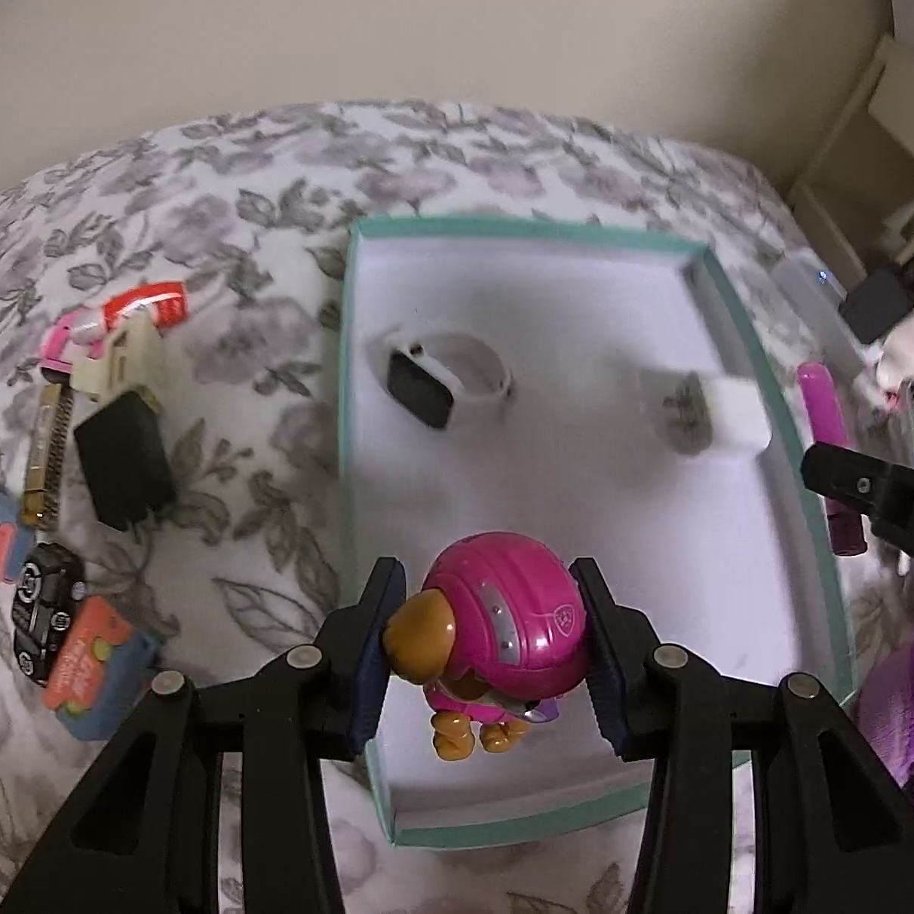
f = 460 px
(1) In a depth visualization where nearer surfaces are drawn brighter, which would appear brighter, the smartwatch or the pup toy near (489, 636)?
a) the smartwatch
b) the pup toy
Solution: b
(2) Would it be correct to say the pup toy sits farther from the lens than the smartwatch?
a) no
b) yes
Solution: a
